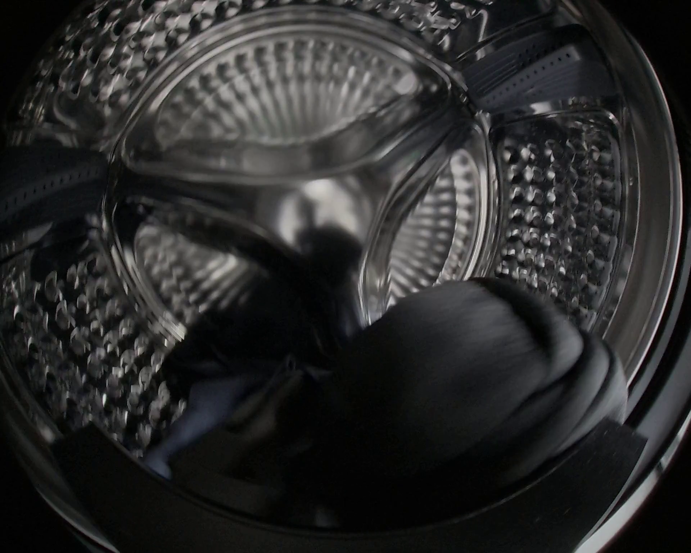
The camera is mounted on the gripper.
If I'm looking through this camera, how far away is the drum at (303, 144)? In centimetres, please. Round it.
13 cm
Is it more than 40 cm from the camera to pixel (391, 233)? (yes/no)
no
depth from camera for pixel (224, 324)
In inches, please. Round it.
8 in
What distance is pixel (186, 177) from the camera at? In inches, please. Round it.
5 in
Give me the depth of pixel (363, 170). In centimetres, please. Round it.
15 cm
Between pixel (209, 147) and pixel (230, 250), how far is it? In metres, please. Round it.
0.10 m
